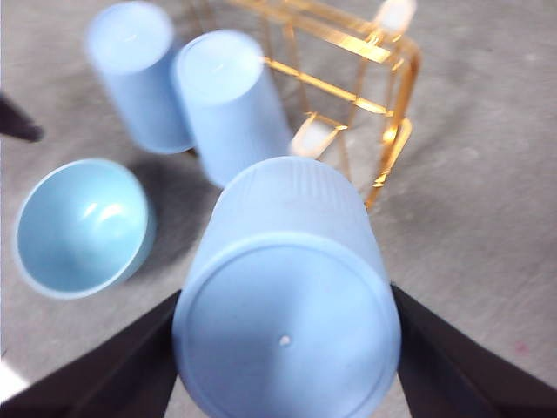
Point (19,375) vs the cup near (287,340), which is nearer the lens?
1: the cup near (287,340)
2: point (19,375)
1: the cup near (287,340)
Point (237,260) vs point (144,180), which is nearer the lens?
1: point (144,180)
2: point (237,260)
2: point (237,260)
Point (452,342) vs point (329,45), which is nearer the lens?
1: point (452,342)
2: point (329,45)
1: point (452,342)
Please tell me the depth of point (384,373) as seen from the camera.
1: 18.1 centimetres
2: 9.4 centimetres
2: 9.4 centimetres
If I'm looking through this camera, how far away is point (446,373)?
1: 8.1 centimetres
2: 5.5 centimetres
1: 8.1 centimetres
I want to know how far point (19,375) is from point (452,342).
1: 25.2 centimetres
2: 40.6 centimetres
2: 40.6 centimetres
